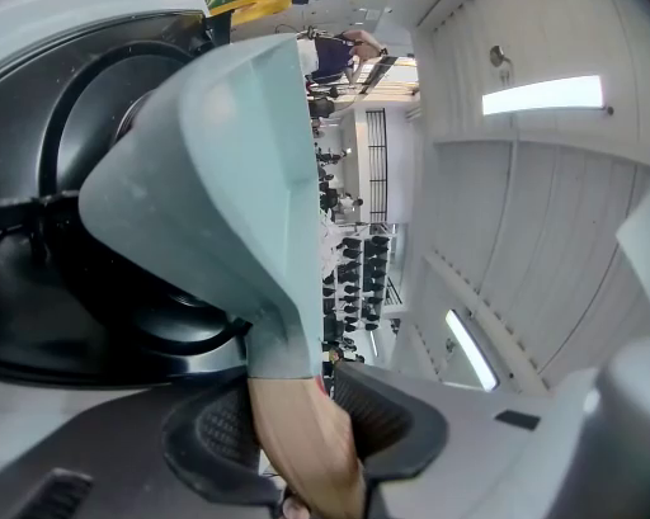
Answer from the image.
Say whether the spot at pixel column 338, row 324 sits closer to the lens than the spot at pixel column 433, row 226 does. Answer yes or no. Yes
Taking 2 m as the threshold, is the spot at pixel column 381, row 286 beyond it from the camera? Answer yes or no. Yes
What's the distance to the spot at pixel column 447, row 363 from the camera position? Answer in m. About 2.56 m
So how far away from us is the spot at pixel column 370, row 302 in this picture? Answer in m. About 3.42 m
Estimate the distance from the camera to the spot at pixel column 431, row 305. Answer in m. About 3.46 m
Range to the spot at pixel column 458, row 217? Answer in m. About 2.63 m
